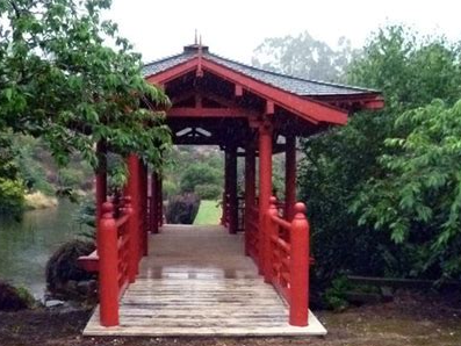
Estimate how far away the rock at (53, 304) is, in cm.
1058.6
